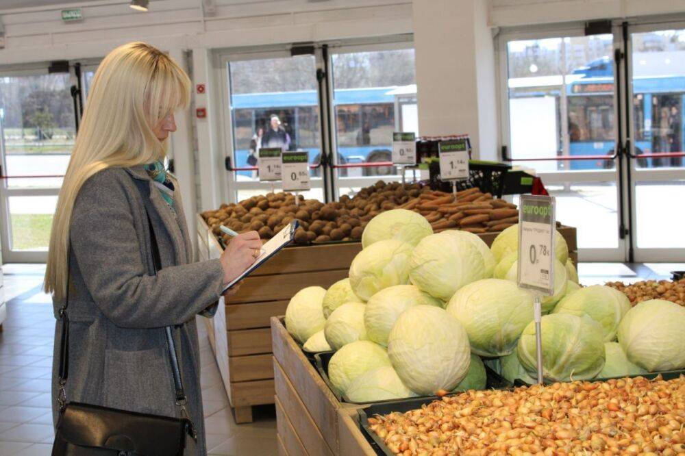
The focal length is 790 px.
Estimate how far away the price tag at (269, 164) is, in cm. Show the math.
Edge pixels: (270, 148), (270, 181)
Physical size ≈ 27.3 cm
Apparent size = 181 - 148 = 33 px
Distance = focal length × physical size / apparent size = 790 × 27.3 / 33 = 653.5 cm
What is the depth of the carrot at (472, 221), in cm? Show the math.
Edge pixels: (459, 222), (489, 217)
Physical size ≈ 17.4 cm
Apparent size = √((489 - 459)² + (222 - 217)²) = 30 px
Distance = focal length × physical size / apparent size = 790 × 17.4 / 30 = 458.2 cm
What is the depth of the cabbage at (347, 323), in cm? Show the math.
Edge pixels: (344, 303), (344, 345)
Physical size ≈ 12.5 cm
Apparent size = 345 - 303 = 42 px
Distance = focal length × physical size / apparent size = 790 × 12.5 / 42 = 235.1 cm
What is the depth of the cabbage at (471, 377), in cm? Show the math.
Edge pixels: (475, 354), (455, 392)
Physical size ≈ 11.1 cm
Apparent size = √((475 - 455)² + (392 - 354)²) = 43 px
Distance = focal length × physical size / apparent size = 790 × 11.1 / 43 = 203.9 cm
